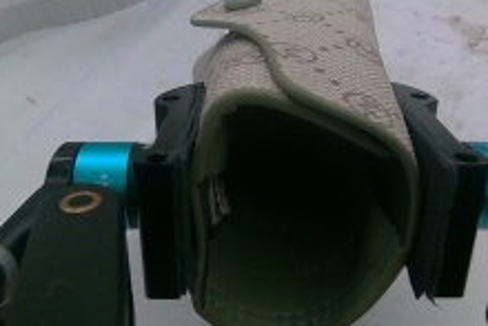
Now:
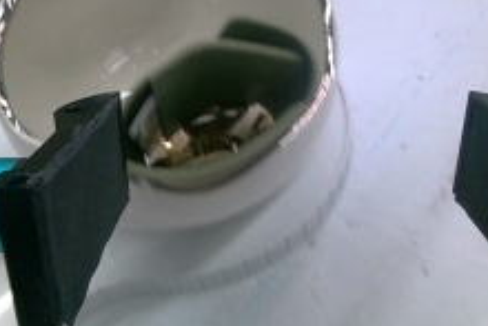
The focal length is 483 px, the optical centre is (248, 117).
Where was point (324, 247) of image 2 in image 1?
out of view
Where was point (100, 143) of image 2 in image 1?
on the gripper
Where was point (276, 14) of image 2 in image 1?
out of view
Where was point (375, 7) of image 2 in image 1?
out of view
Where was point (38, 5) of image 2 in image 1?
out of view
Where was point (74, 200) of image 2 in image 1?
on the gripper
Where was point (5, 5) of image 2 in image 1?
out of view
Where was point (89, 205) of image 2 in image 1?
on the gripper
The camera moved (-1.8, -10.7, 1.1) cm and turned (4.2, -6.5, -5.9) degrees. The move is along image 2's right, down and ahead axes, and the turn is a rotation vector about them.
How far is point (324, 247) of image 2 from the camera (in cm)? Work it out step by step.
Match in image 1: out of view, so can't triangulate
Depth by eye ≈ 21.4 cm
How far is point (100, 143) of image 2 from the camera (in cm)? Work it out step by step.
Match in image 1: it moves with the camera, so can't triangulate
Depth by eye ≈ 9.1 cm
